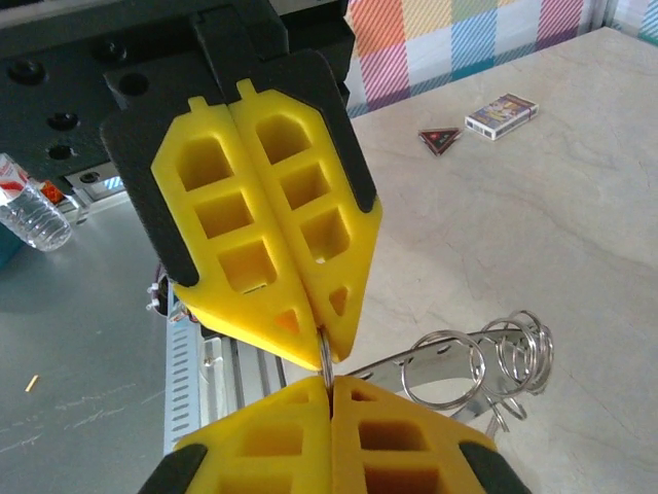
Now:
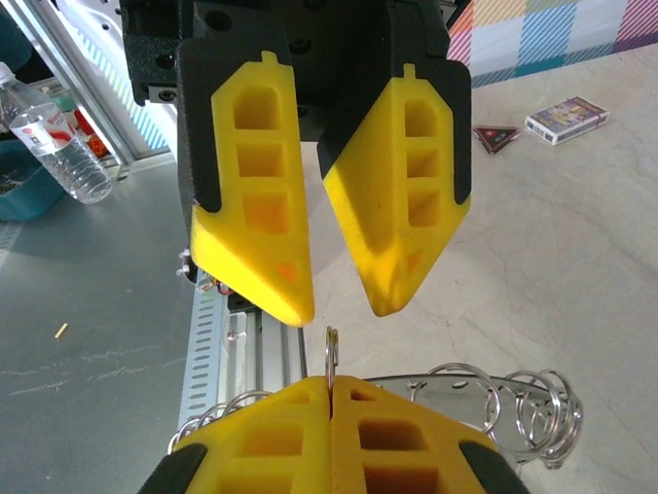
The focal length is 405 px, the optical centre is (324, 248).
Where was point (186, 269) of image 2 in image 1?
[156, 302]
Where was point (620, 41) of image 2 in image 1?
[541, 40]
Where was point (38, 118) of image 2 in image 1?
out of view
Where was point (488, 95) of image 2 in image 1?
[429, 100]
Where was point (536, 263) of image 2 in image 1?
[490, 252]
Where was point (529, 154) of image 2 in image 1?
[473, 151]
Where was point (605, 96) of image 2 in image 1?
[532, 90]
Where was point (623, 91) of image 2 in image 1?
[548, 84]
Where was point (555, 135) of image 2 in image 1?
[493, 131]
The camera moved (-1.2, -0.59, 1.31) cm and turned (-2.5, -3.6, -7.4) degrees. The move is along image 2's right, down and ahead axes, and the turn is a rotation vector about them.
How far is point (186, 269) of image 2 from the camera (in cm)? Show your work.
Same point in image 1: (156, 302)
Lens distortion: small
Corrected for the turn = (156, 302) rotated by (2.5, 3.6, 7.4) degrees = (181, 263)
Parallax in y = 263 − 269 = -6 px, too small to triangulate
Depth ≈ 53.6 cm
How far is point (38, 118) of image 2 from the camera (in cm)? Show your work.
Same point in image 1: out of view, so can't triangulate
Depth ≈ 57.6 cm
